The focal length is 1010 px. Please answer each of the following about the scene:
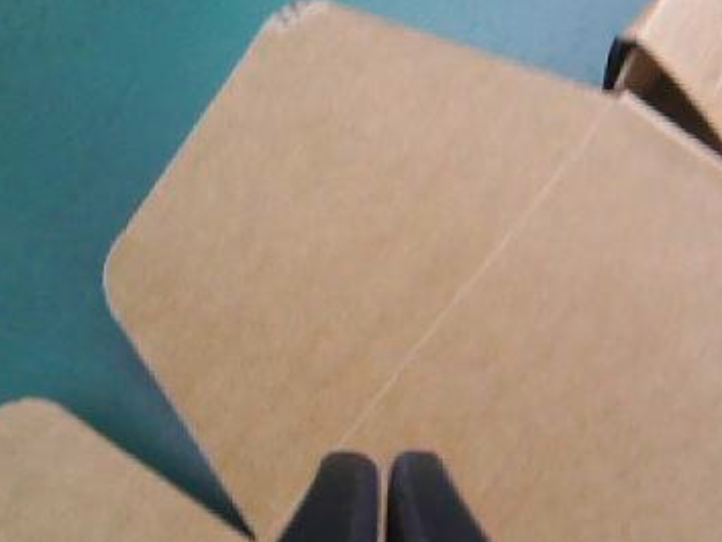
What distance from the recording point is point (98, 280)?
37.2 centimetres

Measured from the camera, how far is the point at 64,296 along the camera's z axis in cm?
37.1

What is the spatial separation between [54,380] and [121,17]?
0.460 feet

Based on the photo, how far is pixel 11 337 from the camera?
0.37 m

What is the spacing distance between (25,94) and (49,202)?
0.145ft

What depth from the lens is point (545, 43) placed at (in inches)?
14.85

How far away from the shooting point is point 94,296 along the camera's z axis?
370 millimetres

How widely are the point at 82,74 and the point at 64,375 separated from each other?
0.377 feet

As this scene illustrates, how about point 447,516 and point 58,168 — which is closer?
point 447,516

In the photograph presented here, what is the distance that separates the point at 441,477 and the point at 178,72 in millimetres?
300

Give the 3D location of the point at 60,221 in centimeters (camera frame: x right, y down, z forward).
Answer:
(-11.2, -1.9, 37.6)

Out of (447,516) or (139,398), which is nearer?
(447,516)

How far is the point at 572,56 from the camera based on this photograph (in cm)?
37.6

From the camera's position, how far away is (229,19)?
1.267 ft

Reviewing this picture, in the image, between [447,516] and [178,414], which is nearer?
[447,516]

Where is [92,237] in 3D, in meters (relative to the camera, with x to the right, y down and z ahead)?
(-0.099, -0.012, 0.374)

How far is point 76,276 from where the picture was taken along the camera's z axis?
37.2 cm

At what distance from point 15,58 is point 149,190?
7.6cm

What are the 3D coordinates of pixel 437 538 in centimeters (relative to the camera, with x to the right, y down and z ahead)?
(0.7, 2.6, 9.6)

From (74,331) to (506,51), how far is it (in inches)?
7.48

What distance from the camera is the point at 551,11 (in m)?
0.38
